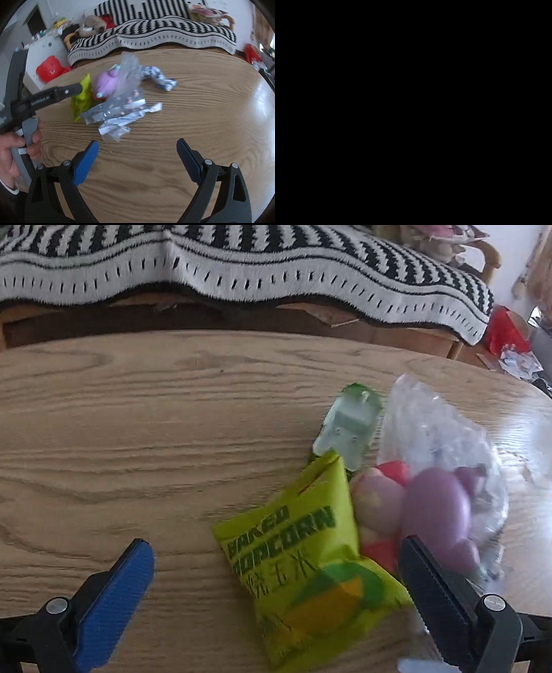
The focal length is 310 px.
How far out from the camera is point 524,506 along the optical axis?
22.7 centimetres

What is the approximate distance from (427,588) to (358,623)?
1.45 inches

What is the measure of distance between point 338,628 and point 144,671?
0.09m

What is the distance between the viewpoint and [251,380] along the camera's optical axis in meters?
0.26

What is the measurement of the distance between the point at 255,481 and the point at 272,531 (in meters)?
0.07

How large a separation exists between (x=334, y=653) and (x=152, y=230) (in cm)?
80.4

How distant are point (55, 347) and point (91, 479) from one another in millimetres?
180

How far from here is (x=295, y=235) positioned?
64.7cm

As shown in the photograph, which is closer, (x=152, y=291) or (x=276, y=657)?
(x=276, y=657)

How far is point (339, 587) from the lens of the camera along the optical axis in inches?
4.13

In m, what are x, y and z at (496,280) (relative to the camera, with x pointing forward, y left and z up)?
(1.487, -1.491, 1.140)

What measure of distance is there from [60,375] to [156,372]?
93mm

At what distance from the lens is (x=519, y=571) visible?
0.588 feet

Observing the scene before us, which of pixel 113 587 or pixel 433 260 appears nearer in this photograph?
pixel 113 587

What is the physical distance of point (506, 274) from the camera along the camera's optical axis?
4.756 ft

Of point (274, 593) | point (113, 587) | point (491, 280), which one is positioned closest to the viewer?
point (113, 587)

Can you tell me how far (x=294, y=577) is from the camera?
0.11 meters

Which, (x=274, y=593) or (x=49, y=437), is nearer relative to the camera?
(x=274, y=593)

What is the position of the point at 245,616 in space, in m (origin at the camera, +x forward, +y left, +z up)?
(0.140, 0.015, -0.083)

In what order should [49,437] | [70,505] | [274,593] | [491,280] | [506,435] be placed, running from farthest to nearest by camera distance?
1. [491,280]
2. [506,435]
3. [49,437]
4. [70,505]
5. [274,593]

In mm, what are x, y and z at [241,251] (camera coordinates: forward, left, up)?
(622, 79, 460)

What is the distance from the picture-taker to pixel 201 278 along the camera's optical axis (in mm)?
638

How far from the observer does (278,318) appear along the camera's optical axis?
779mm
